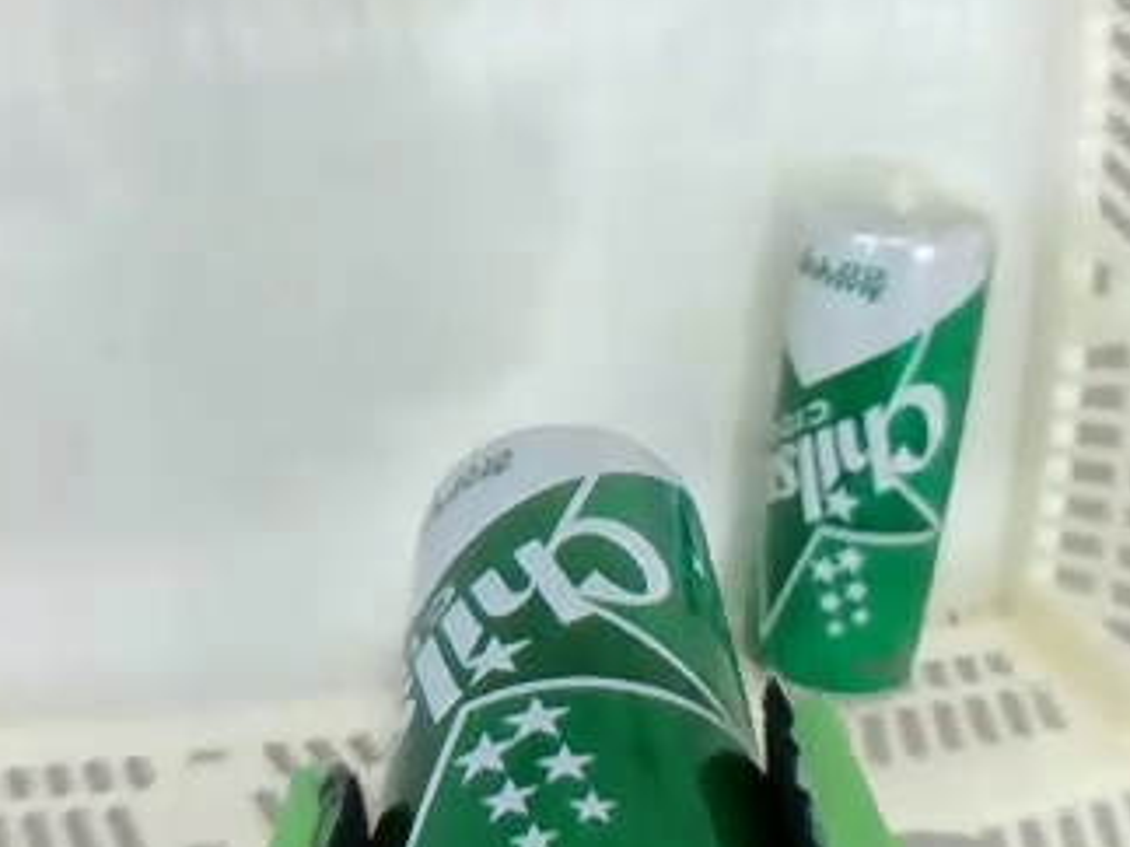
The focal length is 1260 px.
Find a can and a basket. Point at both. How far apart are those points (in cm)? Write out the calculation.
Can: pixel (886, 295), depth ~ 30.1 cm
Basket: pixel (33, 85), depth ~ 28.7 cm
Gap in the image plane ~ 21.7 cm
Depth gap = 30.1 - 28.7 = 1.4 cm
Total distance = sqrt(gap in the image plane**2 + depth gap**2) = sqrt(21.7**2 + 1.4**2) = 21.7 cm
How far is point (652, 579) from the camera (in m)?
0.157
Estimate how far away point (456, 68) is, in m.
0.305
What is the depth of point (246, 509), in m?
0.340
